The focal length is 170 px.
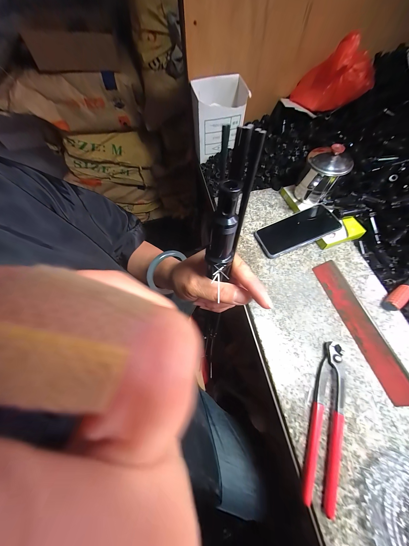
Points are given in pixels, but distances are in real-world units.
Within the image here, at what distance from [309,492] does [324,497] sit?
2.2 centimetres

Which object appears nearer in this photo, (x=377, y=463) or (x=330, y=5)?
(x=377, y=463)

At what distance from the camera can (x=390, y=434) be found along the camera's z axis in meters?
0.240

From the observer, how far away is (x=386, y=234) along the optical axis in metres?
0.363

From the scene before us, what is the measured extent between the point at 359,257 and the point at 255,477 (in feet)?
1.569

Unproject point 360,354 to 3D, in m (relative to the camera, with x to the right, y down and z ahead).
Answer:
(0.253, 0.132, 0.282)

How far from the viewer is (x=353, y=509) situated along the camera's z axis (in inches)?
8.32

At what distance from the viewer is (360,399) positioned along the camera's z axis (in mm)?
258

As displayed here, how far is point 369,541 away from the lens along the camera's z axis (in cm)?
20.0

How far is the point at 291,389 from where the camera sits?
264mm

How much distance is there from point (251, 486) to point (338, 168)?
2.000 feet

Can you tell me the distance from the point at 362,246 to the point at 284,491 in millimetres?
509

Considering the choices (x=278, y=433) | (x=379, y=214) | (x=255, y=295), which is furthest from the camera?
(x=278, y=433)

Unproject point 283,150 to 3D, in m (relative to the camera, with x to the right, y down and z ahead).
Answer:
(0.203, -0.314, 0.448)

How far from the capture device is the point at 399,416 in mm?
248

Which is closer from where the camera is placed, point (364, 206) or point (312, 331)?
point (312, 331)

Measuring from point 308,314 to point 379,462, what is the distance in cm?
19.6

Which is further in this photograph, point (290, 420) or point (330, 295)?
point (330, 295)

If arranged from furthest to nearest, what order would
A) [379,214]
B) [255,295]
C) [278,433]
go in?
1. [278,433]
2. [379,214]
3. [255,295]

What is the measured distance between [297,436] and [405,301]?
11.12 inches

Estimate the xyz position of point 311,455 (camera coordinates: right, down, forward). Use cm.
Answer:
(14.1, 24.2, 23.1)

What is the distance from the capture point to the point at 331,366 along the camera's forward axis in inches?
10.64

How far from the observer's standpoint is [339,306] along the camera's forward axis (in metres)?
0.307
